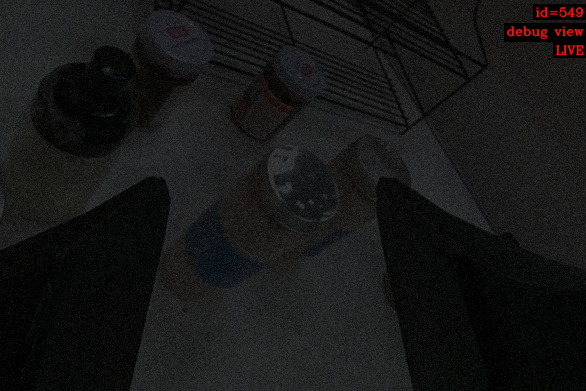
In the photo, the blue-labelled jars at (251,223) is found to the left of the gripper.
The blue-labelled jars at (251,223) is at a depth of 278 mm.
